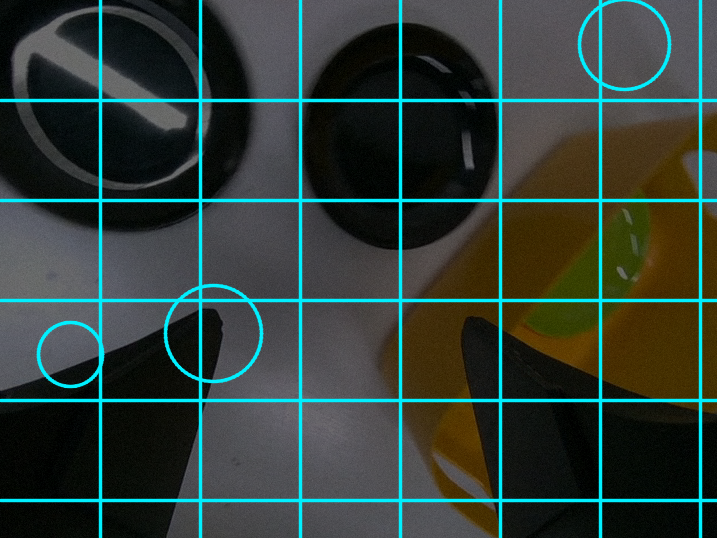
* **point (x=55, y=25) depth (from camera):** 23.7 centimetres.
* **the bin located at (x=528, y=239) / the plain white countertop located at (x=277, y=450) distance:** 25.2 centimetres.
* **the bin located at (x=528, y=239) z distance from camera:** 30.6 centimetres.
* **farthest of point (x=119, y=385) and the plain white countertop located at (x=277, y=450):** The plain white countertop located at (x=277, y=450).
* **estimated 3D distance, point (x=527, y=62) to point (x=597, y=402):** 33.3 centimetres.
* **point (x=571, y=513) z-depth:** 7.4 centimetres.
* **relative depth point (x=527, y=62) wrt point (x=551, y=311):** -5.1 centimetres.
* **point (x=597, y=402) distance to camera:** 7.5 centimetres.
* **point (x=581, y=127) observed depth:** 37.2 centimetres.
